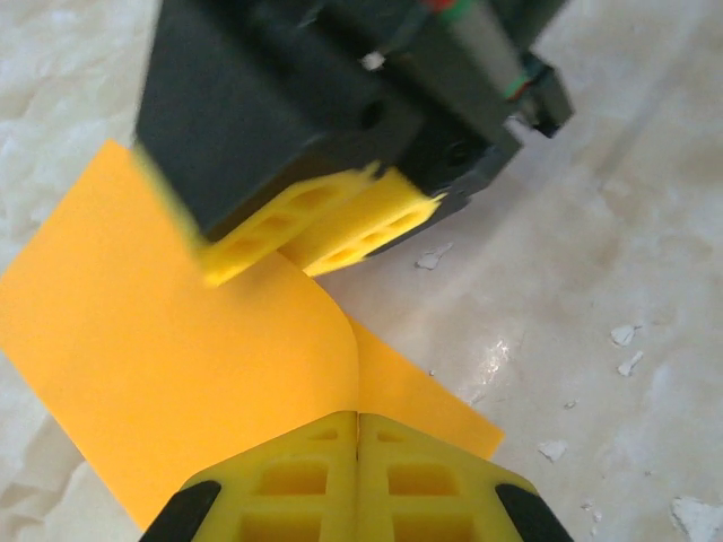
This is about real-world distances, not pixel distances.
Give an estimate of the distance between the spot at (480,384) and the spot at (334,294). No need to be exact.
63 millimeters
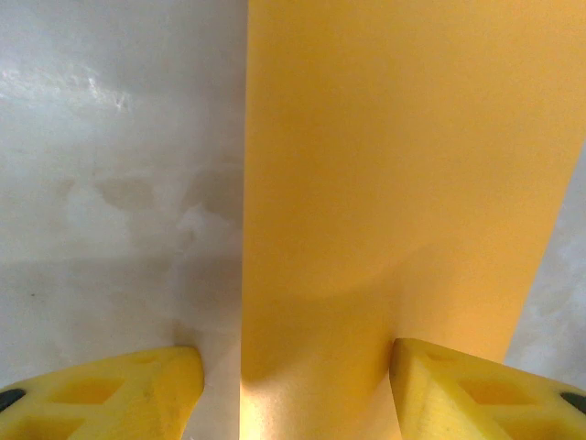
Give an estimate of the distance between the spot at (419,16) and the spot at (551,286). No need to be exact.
89 millimeters
